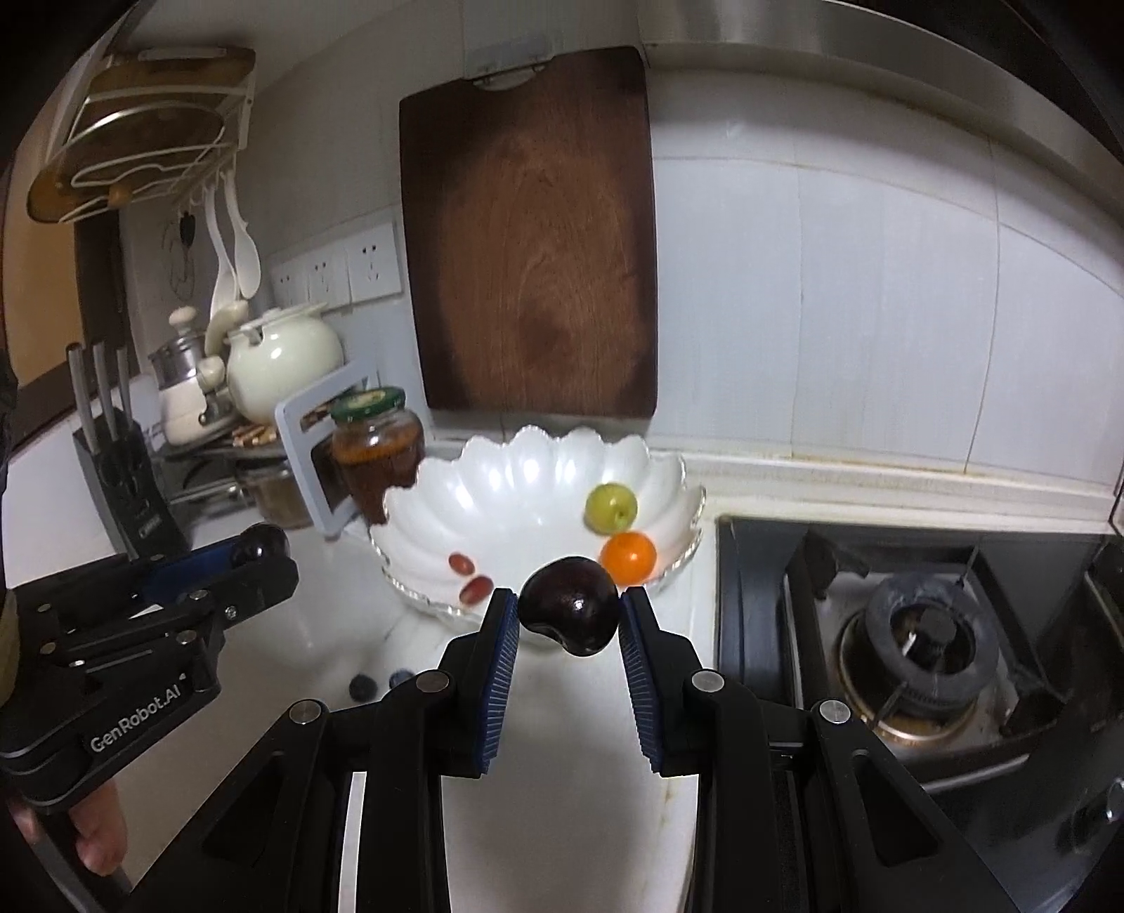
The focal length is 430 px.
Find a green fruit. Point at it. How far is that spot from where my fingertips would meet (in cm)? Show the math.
Where the fingertips would meet: at (571, 602), depth ≈ 12.9 cm
Green fruit: at (610, 505), depth ≈ 38.9 cm
Forward = object depth − fingertip depth = 38.9 − 12.9 = 26.0 cm
Right of the fingertips ≈ 3.8 cm
Down from the fingertips ≈ -1.6 cm
Straight-line distance = √(forward² + right² + down²) = √(26.0² + 3.8² + (-1.6)²) = 26.3 cm
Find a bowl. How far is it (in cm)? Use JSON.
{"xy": [505, 505], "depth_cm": 45.9}
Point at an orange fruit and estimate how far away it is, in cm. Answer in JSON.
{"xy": [630, 553], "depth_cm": 33.2}
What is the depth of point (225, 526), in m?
0.492
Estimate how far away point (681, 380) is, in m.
0.433
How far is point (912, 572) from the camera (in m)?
0.253
